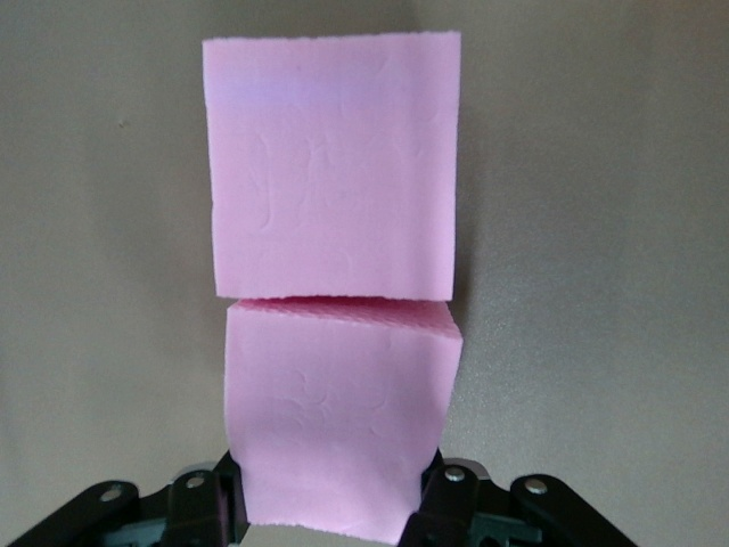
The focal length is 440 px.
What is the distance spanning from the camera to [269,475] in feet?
0.384

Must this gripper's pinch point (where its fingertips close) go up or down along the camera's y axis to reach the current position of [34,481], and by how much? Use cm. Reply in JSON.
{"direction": "down", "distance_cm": 3.3}

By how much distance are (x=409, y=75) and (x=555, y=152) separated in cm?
8.3

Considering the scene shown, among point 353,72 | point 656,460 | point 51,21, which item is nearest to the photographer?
point 353,72

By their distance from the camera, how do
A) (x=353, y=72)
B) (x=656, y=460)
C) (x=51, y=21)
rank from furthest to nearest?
1. (x=656, y=460)
2. (x=51, y=21)
3. (x=353, y=72)

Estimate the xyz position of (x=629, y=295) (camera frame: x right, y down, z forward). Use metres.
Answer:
(0.100, 0.008, 0.167)

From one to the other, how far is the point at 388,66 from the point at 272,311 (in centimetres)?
6.3

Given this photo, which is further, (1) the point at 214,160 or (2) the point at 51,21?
(2) the point at 51,21

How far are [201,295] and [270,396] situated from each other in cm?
8.0

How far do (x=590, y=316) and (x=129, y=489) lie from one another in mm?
162

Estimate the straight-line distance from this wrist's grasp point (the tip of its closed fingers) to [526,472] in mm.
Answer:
83

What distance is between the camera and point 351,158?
10.3cm

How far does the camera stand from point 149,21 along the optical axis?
157 mm

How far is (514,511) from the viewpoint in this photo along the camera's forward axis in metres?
0.107

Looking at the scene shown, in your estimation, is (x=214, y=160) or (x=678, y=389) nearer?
(x=214, y=160)

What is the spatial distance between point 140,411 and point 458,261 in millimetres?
147

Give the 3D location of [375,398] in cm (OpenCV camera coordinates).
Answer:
(0.2, 3.1, 11.0)

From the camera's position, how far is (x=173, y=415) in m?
0.186

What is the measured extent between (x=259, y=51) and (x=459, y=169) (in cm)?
8.6

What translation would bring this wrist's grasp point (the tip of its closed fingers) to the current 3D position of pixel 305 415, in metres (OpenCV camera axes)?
(-0.005, -0.024, -0.052)

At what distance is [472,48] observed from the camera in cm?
15.4

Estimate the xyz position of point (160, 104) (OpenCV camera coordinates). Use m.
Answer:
(-0.077, -0.063, 0.162)

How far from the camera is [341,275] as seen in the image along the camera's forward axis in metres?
0.107

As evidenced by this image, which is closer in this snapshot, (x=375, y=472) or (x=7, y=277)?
(x=375, y=472)

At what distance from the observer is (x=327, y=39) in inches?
3.88

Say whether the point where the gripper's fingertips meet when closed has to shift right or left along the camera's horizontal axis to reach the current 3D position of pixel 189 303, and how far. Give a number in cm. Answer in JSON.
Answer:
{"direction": "left", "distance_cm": 6.0}

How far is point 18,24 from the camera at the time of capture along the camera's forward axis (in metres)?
0.159
